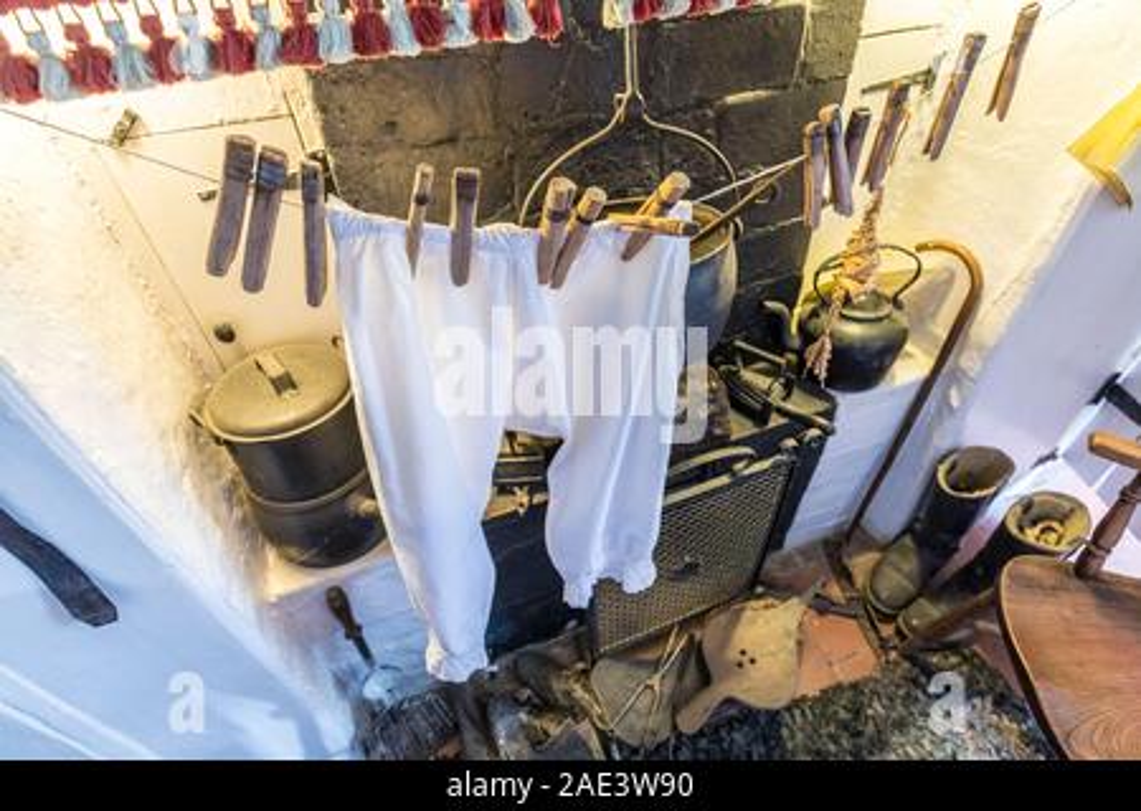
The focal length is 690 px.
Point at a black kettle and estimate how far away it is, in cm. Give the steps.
Location: (853, 328)
Edges: (784, 343), (906, 315)
Apparent size = √((906 - 784)² + (343 - 315)²) = 125 px
Physical size ≈ 25.2 cm
Depth = focal length × physical size / apparent size = 690 × 25.2 / 125 = 139.1 cm
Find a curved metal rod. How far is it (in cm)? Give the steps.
Location: (931, 376)
Edges: (848, 543), (972, 254)
Apparent size = √((972 - 848)² + (543 - 254)²) = 314 px
Physical size ≈ 73.3 cm
Depth = focal length × physical size / apparent size = 690 × 73.3 / 314 = 161.1 cm
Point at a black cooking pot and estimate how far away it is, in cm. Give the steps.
Location: (287, 421)
Edges: (242, 361), (338, 487)
Apparent size = √((338 - 242)² + (487 - 361)²) = 158 px
Physical size ≈ 25.3 cm
Depth = focal length × physical size / apparent size = 690 × 25.3 / 158 = 110.5 cm
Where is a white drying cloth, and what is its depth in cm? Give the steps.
Location: (483, 389)
Edges: (483, 662), (493, 226)
Apparent size = √((493 - 483)² + (662 - 226)²) = 436 px
Physical size ≈ 62.9 cm
Depth = focal length × physical size / apparent size = 690 × 62.9 / 436 = 99.5 cm
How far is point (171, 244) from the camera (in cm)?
113.4
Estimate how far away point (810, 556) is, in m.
1.977
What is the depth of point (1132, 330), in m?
1.527
